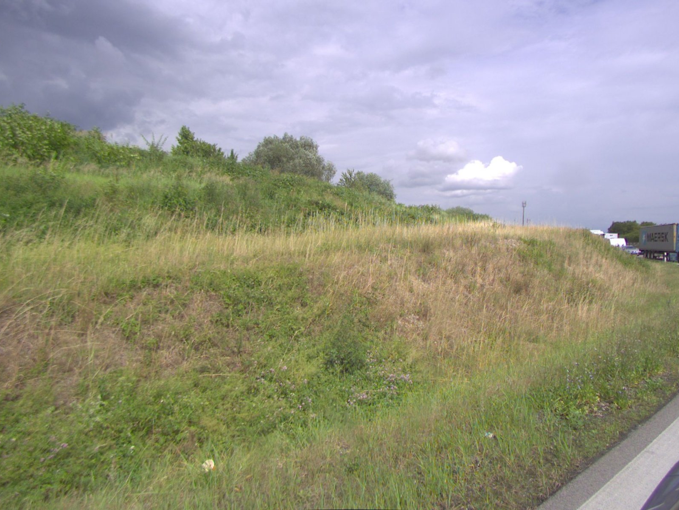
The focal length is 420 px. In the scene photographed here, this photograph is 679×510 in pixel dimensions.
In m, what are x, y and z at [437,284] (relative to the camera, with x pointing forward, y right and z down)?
(9.37, 2.20, 0.64)

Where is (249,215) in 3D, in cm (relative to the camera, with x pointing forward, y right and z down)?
(1471, -311, -131)

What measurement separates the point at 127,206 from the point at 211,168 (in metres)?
8.68

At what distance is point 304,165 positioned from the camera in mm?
71008

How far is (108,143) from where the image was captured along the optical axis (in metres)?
17.8

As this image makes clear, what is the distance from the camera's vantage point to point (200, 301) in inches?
235

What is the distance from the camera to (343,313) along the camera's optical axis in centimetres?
671

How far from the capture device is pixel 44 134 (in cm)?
1492

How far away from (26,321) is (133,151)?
17487 mm

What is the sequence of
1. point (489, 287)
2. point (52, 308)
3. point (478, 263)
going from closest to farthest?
point (52, 308) → point (489, 287) → point (478, 263)

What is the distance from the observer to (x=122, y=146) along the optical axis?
1810 cm

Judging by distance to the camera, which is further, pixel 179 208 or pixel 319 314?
pixel 179 208

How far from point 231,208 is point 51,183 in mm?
4831

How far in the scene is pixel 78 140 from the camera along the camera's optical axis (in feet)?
61.1

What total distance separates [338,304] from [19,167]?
10313mm

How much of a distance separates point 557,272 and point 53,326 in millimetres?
13646

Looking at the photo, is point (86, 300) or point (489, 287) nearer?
point (86, 300)

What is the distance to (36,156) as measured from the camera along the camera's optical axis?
14768 mm

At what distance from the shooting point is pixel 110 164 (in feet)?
55.3

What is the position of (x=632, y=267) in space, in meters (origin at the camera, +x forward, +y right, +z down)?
(21.69, 15.48, 0.65)

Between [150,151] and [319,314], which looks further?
[150,151]

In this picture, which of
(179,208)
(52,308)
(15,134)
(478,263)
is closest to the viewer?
(52,308)

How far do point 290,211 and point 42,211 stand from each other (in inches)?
315
